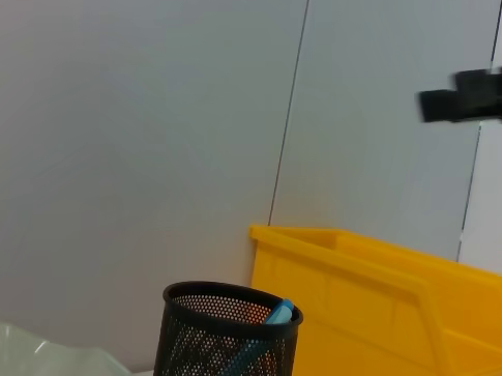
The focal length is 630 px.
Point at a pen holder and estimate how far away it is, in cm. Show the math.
Pixel: (214, 335)
Endpoints: (161, 328), (297, 328)
Apparent span = 297 - 161 = 136 px
Actual span ≈ 7.5 cm
Distance from the camera = focal length × actual span / apparent span = 630 × 7.5 / 136 = 34.7 cm
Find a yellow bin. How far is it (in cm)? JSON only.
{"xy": [391, 311], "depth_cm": 47.4}
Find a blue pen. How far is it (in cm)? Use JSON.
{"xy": [254, 350], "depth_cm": 33.1}
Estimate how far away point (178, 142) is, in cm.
51.6
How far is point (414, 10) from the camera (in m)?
0.737
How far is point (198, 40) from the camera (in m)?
0.518
